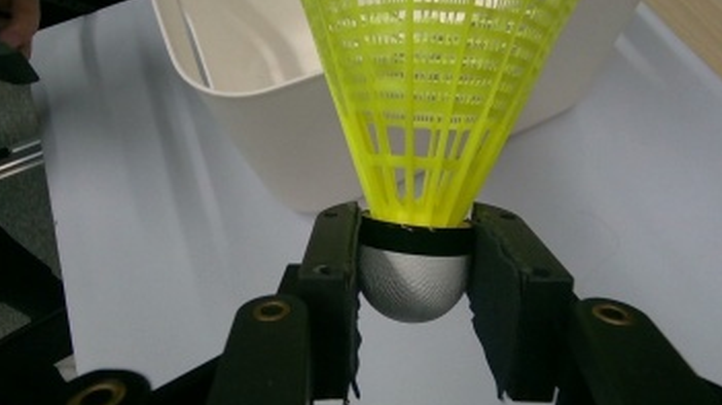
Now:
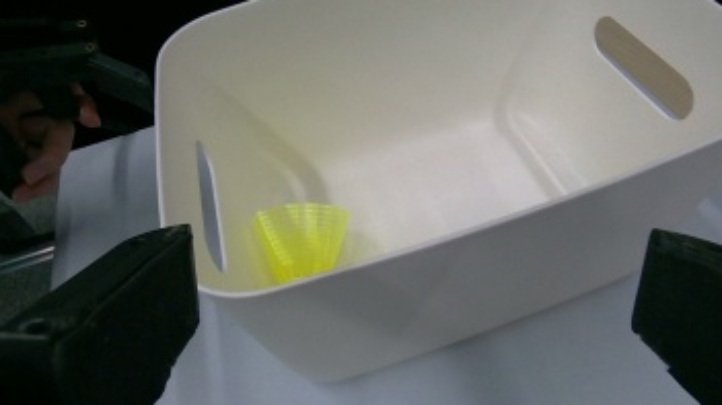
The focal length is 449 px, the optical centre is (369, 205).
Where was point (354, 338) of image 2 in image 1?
[337, 156]
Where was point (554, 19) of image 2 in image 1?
out of view
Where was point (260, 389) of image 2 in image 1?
[256, 226]
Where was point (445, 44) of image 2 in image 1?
out of view
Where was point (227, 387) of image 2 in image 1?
[226, 227]
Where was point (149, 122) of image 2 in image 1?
out of view
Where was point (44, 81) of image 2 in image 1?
out of view
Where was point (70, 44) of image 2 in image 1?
out of view
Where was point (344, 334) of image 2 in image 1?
[329, 150]
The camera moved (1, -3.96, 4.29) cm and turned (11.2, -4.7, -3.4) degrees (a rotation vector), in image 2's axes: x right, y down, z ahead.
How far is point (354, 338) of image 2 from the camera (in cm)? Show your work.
In image 1: (337, 156)
Lens distortion: small
Corrected for the turn = (337, 156) rotated by (-11.2, 4.7, 3.4) degrees = (374, 243)
Disparity in y = 243 - 338 = -95 px
Pixels from centre = 243 - 205 = 38 px
Depth = (focal length * move down - pixels from centre * move ahead) / disparity = (449 * (-3.96) - 38 * 4.29) / (-95) = (-1778.04 - 163.02) / (-95) = -1941.06 / (-95) = 20.4 cm
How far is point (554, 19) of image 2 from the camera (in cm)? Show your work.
In image 1: out of view, so can't triangulate
Depth by eye: about 30.5 cm
